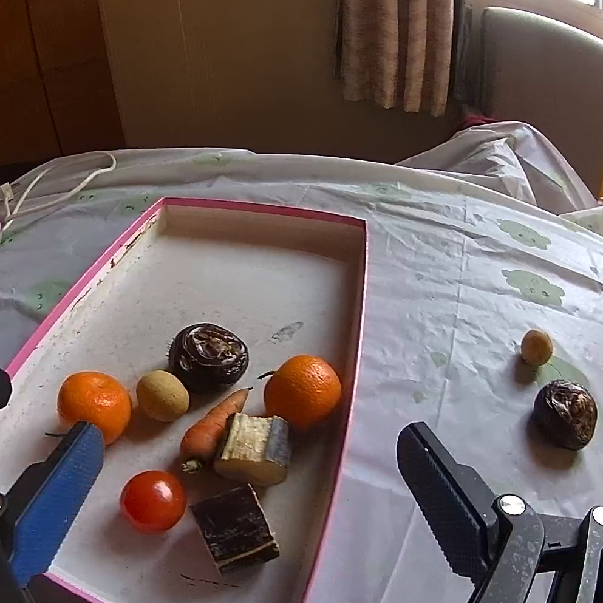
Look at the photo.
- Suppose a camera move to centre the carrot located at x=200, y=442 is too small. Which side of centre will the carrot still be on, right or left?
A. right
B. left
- B
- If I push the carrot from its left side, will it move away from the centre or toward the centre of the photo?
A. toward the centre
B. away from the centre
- A
